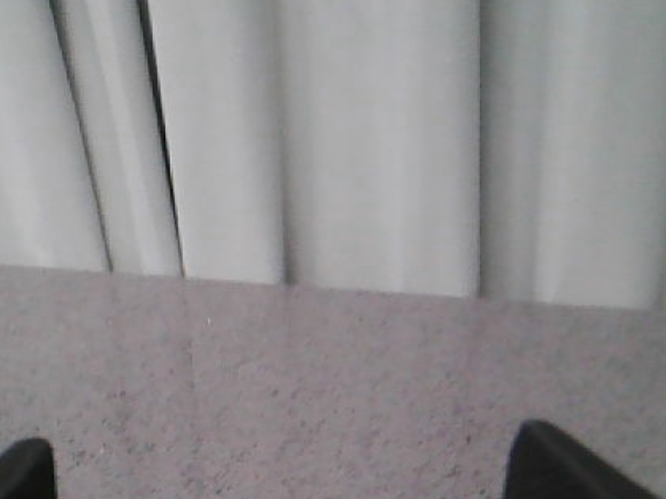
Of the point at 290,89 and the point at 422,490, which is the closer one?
the point at 422,490

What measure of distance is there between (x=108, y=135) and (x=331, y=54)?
0.210m

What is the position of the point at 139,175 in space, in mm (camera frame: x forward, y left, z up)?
(675, 170, 65)

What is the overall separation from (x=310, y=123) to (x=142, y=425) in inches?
11.21

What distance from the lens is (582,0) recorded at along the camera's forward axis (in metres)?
0.559

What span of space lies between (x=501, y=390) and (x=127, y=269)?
0.372 m

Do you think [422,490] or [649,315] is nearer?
[422,490]

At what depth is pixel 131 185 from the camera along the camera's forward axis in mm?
685

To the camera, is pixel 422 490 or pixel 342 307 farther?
pixel 342 307

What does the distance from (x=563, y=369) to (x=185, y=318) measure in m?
0.297

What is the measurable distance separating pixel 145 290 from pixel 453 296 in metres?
0.272

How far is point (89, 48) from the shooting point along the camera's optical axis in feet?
2.136

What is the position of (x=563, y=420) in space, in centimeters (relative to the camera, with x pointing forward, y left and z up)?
(50.5, -14.6, -10.9)

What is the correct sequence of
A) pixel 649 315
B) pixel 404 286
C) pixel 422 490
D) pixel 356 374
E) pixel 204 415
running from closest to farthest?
1. pixel 422 490
2. pixel 204 415
3. pixel 356 374
4. pixel 649 315
5. pixel 404 286

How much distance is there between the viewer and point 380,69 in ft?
2.020

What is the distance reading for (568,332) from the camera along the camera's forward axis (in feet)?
1.975

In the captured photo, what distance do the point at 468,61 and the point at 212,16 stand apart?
0.200 meters

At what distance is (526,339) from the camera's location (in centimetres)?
59.6

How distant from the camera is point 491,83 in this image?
23.83 inches

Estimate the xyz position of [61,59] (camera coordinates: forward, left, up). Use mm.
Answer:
(662, 233, 163)

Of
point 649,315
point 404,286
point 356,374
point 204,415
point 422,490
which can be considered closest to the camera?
point 422,490

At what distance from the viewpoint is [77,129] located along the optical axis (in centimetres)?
68.6

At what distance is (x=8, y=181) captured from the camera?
0.704 meters
